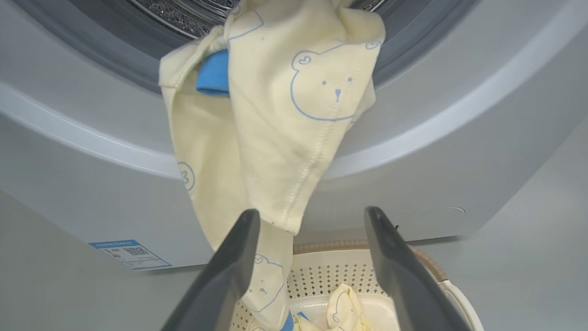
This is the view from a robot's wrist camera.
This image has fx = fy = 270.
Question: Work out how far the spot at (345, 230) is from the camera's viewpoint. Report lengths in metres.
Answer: 0.364 m

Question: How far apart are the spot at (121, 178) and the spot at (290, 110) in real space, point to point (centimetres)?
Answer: 18.9 cm

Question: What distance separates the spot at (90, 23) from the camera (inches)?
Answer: 6.6 in

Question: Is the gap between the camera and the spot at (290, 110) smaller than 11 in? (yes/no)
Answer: yes

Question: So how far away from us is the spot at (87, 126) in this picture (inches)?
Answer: 8.5 in

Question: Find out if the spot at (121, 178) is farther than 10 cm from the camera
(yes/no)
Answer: yes

